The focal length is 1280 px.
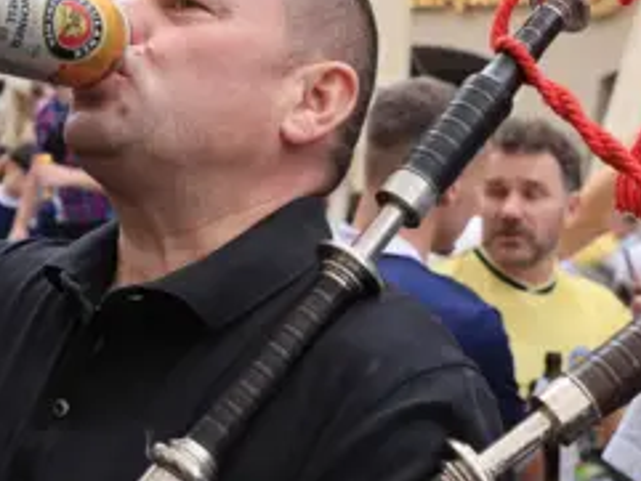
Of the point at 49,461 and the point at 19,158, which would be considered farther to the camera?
the point at 19,158

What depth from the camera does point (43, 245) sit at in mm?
1776

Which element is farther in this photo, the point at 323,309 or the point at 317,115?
the point at 317,115

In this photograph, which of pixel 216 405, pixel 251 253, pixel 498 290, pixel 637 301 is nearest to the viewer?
pixel 216 405

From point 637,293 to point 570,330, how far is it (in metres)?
1.47

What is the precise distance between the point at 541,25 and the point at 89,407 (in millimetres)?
632

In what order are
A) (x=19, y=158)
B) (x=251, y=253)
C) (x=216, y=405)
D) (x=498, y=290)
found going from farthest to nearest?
1. (x=19, y=158)
2. (x=498, y=290)
3. (x=251, y=253)
4. (x=216, y=405)

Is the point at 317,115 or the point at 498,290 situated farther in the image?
the point at 498,290

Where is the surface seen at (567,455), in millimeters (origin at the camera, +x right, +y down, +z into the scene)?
(580, 501, 3077)

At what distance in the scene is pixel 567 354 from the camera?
3.78 meters

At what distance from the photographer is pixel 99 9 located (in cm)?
136

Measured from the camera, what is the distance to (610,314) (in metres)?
4.05

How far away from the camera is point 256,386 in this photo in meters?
1.17

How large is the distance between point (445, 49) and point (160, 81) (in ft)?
36.3

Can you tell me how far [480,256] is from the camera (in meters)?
3.91

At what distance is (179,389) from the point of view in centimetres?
133

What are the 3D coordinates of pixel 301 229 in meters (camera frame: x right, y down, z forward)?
(-0.02, -0.01, 1.51)

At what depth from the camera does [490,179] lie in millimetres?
3825

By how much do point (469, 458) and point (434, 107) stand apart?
86.9 inches

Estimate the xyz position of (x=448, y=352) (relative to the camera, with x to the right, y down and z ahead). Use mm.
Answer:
(131, 114, 1337)

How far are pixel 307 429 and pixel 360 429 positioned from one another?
0.21 ft

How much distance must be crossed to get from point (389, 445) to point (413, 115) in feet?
6.98

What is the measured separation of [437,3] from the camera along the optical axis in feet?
40.8
